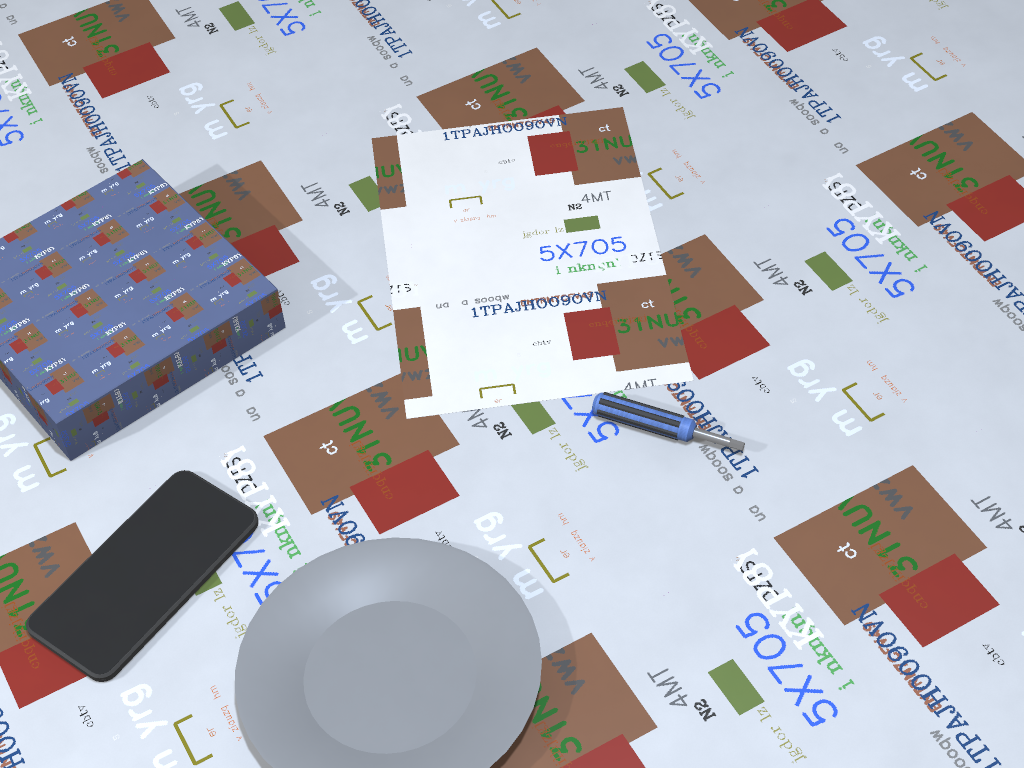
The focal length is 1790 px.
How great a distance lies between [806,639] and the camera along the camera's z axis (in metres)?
1.16

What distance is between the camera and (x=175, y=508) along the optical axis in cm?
123.7

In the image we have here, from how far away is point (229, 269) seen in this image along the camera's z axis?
132.7 centimetres

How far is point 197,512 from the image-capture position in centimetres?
123.4

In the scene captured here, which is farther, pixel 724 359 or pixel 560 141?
pixel 560 141

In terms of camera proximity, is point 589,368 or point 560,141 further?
point 560,141

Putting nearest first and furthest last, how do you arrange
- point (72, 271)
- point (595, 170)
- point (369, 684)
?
1. point (369, 684)
2. point (72, 271)
3. point (595, 170)

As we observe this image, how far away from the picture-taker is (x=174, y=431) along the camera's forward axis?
4.233 feet

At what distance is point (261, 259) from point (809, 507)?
1.541ft

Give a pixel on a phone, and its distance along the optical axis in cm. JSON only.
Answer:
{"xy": [142, 575], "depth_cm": 120.3}

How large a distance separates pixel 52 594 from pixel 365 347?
11.54 inches

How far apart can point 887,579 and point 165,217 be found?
1.971 feet

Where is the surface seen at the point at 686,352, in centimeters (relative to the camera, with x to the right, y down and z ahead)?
(12.8, -2.3, 131.6)

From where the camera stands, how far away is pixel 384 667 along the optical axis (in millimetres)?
1156

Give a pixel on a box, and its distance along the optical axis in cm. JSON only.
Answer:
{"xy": [122, 307], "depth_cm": 130.7}

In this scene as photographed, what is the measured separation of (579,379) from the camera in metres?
1.30

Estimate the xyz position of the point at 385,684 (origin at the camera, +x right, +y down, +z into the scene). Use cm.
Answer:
(-8.1, 19.3, 114.8)

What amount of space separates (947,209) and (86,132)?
0.71 meters

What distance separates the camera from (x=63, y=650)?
1169 millimetres
